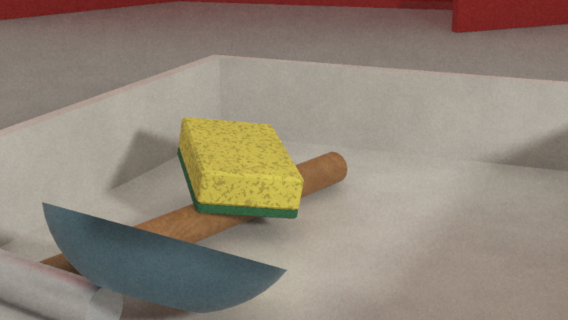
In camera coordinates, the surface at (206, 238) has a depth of 26.8 in.
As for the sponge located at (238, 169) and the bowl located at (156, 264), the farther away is the sponge.
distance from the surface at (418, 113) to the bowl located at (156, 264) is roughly 17.3 in
